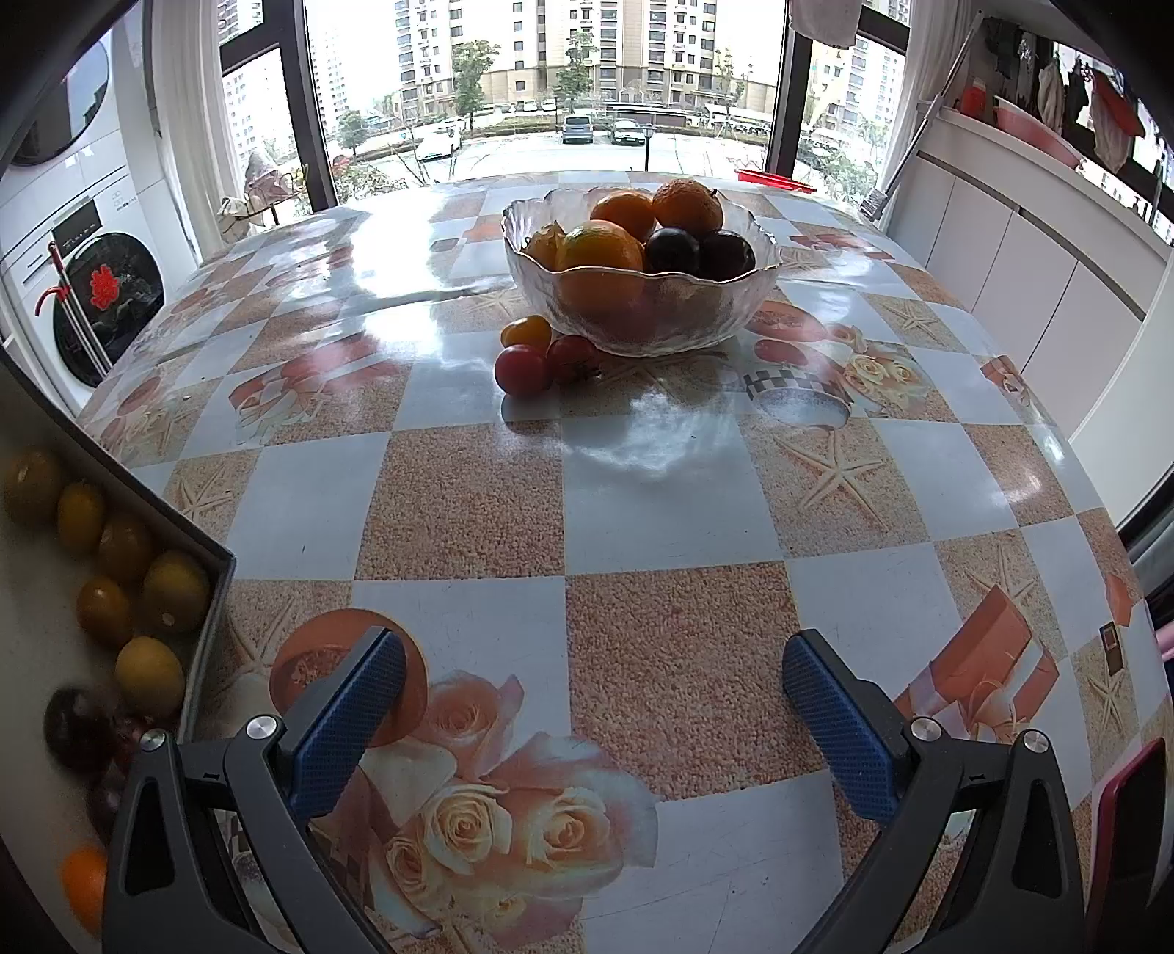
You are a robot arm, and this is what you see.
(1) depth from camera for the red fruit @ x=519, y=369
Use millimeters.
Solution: Depth: 162mm.
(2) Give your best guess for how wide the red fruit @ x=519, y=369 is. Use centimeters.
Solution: 2.1cm wide.
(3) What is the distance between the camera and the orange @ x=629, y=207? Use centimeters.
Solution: About 18.9cm.
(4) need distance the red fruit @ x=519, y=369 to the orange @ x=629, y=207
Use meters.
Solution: Approximately 0.109m.
